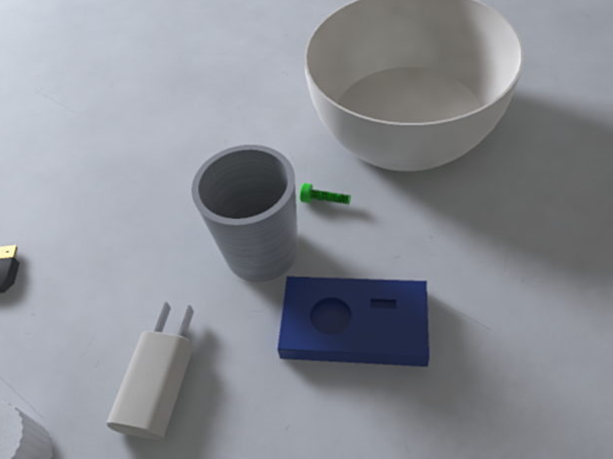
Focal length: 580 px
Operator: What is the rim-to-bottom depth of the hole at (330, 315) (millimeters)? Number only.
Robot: 6
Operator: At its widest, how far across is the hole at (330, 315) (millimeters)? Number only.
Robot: 20
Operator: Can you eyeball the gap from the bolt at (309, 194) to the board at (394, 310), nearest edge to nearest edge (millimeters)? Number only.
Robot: 51
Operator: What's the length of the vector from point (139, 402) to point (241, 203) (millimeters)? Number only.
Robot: 114
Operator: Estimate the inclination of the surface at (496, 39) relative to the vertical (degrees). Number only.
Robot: 6
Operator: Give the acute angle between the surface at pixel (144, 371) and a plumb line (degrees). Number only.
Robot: 90
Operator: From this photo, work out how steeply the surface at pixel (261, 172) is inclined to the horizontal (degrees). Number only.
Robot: 86
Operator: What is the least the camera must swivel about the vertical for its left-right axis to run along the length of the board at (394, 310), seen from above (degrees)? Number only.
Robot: 5
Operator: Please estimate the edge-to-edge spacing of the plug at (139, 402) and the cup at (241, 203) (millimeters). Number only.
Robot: 29
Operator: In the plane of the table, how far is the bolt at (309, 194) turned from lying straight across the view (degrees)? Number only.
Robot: 16
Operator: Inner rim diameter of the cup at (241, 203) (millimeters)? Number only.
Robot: 43
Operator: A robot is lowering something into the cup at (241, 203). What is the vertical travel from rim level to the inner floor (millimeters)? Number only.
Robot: 54
